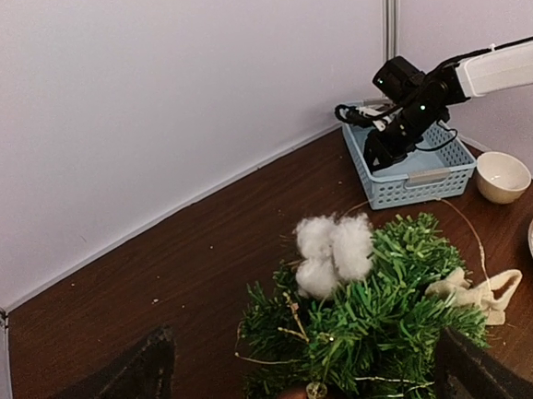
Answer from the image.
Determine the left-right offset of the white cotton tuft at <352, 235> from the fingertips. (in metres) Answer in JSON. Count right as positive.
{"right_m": 0.030}

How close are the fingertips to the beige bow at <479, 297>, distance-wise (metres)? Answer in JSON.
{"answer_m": 0.134}

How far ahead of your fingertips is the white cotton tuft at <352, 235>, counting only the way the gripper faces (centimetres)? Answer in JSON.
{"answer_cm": 10.3}

